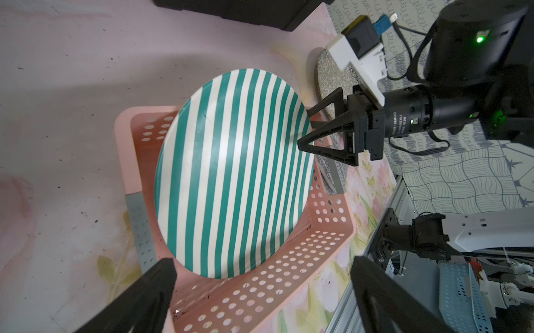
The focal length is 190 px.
Counting only the direction the gripper points, the pink perforated basket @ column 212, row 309 is ahead of the jaw tips by 54 mm.
The off-center distance of the pink perforated basket from the gripper centerline is 57 mm left.
Seen from the wrist camera, the pink perforated basket sits off the gripper axis vertically, at 142 mm down.
